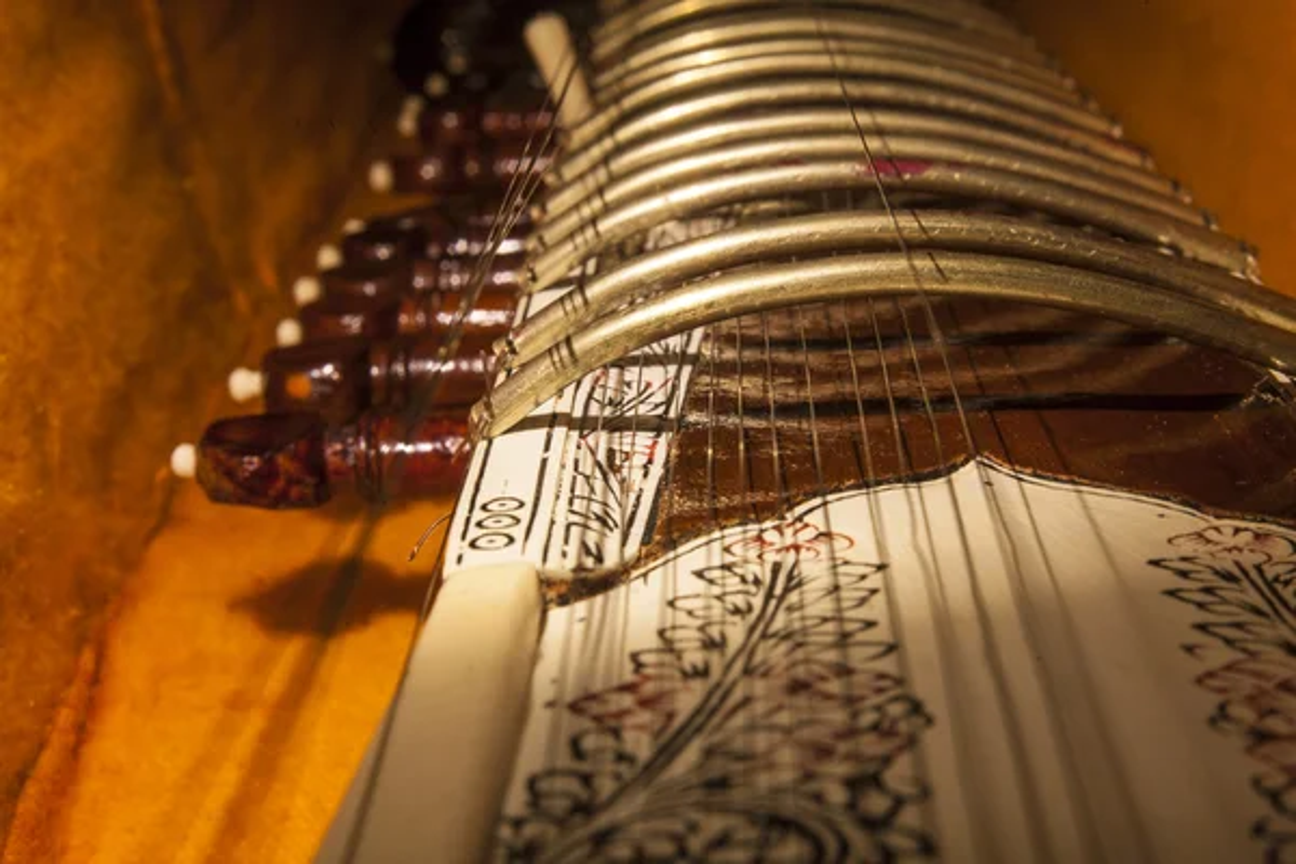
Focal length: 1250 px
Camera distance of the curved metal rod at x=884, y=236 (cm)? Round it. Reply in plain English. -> The depth of the curved metal rod at x=884, y=236 is 14 centimeters.
